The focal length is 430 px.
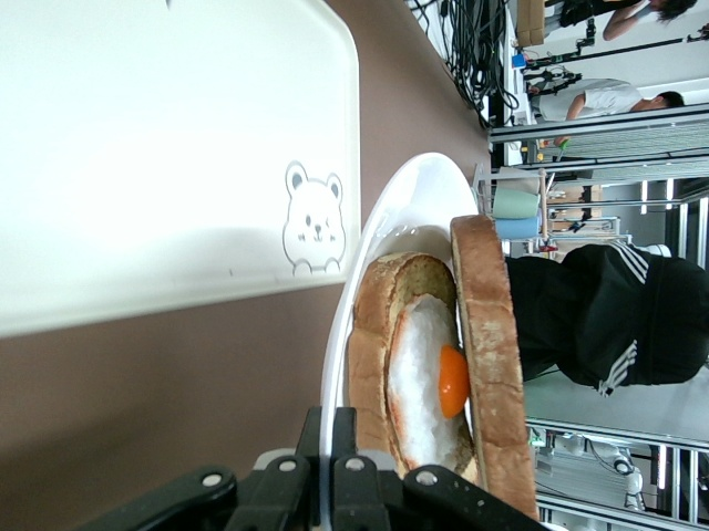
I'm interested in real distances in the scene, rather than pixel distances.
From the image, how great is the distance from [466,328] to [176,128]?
20.7cm

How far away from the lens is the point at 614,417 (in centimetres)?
203.6

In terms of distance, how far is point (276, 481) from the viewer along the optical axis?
0.11 meters

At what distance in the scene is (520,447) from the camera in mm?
166

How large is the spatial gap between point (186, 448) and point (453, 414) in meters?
0.17

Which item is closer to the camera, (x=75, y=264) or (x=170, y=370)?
(x=75, y=264)

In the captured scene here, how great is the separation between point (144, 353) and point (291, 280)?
14.8cm

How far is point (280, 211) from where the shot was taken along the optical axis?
0.36m

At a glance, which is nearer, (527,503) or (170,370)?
(527,503)

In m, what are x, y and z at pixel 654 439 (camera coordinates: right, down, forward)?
(1.269, 0.727, 1.821)

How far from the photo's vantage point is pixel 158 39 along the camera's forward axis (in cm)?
24.8

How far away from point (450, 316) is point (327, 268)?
8.55 inches

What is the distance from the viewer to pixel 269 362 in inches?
13.81

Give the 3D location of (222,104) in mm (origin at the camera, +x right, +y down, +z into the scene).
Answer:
(-94, -114, 294)

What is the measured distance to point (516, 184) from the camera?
109.6cm

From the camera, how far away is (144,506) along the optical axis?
0.325 ft

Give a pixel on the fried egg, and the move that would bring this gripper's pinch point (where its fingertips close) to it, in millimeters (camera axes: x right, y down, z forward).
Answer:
(427, 365), offset (43, -17, 40)

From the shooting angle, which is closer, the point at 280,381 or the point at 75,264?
the point at 75,264
